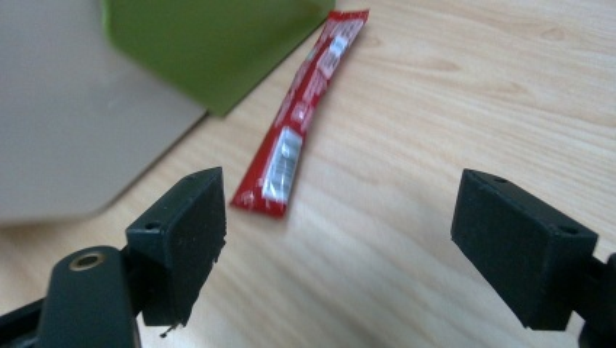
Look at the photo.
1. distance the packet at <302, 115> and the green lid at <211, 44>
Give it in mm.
That's roughly 52mm.
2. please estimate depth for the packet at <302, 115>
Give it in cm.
It's about 15.0cm away.
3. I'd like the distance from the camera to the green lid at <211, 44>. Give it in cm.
Estimated at 14.2cm.
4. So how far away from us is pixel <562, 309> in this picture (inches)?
Close to 2.6in.
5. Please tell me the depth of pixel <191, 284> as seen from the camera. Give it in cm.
Around 7.4cm.
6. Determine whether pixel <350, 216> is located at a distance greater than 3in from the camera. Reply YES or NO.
YES
